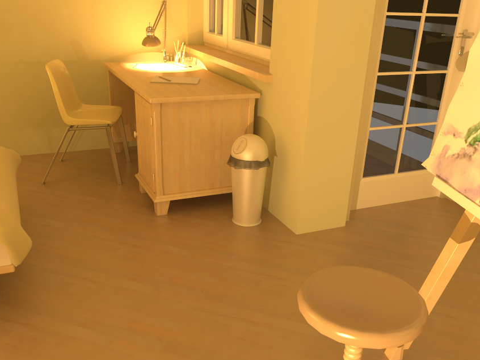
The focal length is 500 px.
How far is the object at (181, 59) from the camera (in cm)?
391.2
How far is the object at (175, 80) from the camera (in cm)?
329.1
